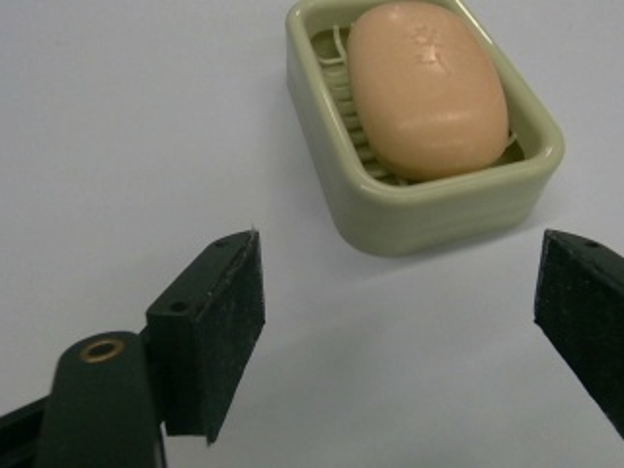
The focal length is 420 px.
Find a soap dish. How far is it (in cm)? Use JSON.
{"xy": [398, 217], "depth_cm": 14.1}
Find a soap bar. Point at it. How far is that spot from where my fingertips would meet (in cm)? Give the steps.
Where the fingertips would meet: pixel (391, 262), depth: about 11.4 cm
Soap bar: pixel (428, 92), depth: about 14.8 cm
Ahead = object depth - fingertip depth = 14.8 - 11.4 = 3.4 cm
Right of the fingertips: about 1.6 cm
Down from the fingertips: about -5.7 cm
Distance = sqrt(ahead^2 + right^2 + down^2) = sqrt(3.4^2 + 1.6^2 + (-5.7)^2) = 6.8 cm
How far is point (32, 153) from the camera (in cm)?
17.7
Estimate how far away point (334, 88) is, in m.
0.183
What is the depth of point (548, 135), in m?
0.154
